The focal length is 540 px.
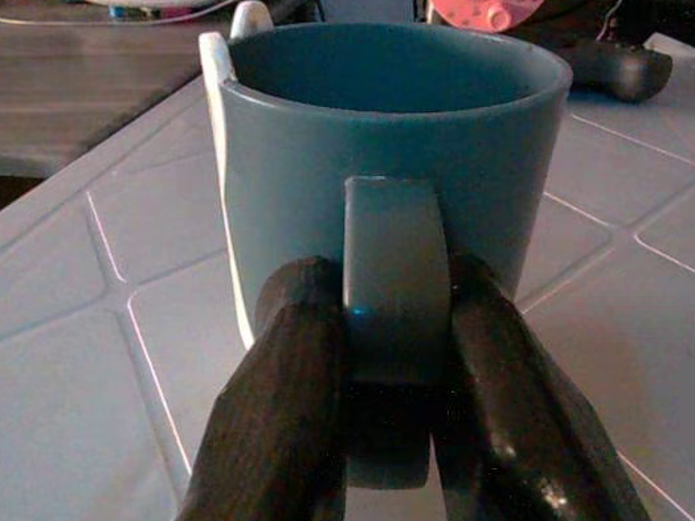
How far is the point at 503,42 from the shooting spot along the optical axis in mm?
146

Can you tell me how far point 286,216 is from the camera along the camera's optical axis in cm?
9.8

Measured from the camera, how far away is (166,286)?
0.23 metres

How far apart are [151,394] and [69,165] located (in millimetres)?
223

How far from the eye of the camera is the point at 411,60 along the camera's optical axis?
160 millimetres

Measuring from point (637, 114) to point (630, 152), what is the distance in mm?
83

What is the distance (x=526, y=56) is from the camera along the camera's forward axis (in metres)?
0.14

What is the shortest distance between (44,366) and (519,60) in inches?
7.18

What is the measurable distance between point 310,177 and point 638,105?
0.42 m

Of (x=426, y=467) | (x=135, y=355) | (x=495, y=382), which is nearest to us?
(x=495, y=382)

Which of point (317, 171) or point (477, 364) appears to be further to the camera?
point (317, 171)

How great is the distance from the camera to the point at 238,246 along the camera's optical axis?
11.9cm

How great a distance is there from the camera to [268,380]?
6.3 cm

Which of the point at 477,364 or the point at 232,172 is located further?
the point at 232,172

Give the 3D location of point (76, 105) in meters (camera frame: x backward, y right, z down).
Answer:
(-0.425, -0.219, -0.126)

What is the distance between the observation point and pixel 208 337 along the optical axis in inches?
7.77

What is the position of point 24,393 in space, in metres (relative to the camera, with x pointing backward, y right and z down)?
(-0.176, -0.107, 0.044)

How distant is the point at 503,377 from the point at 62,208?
0.29 m

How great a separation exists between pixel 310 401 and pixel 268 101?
0.05m

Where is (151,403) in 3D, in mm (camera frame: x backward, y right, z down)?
(-171, -63, 46)

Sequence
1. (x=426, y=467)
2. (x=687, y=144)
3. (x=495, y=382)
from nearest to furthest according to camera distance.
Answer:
(x=495, y=382)
(x=426, y=467)
(x=687, y=144)

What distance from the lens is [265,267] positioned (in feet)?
0.36

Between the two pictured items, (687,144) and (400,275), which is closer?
(400,275)
